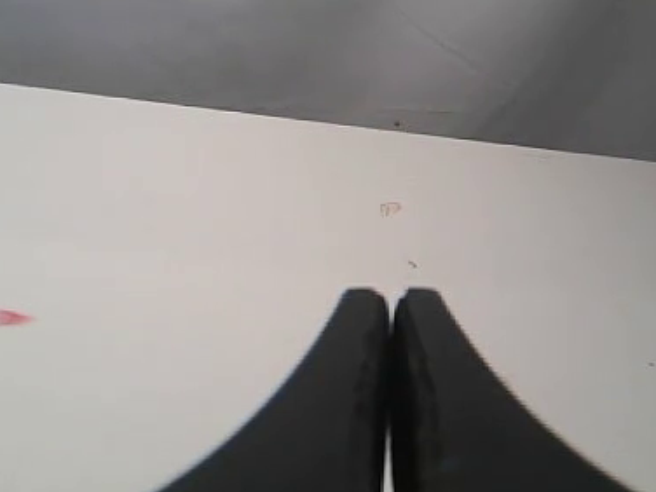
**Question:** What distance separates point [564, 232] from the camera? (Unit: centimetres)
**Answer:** ~59.4 cm

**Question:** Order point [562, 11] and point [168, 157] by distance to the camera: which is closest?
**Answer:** Point [168, 157]

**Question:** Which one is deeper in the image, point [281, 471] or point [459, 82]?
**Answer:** Point [459, 82]

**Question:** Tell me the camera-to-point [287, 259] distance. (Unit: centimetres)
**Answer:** ~52.7 cm

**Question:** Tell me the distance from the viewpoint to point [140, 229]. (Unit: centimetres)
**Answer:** ~53.8 cm

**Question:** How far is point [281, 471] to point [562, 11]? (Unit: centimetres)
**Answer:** ~94.6 cm

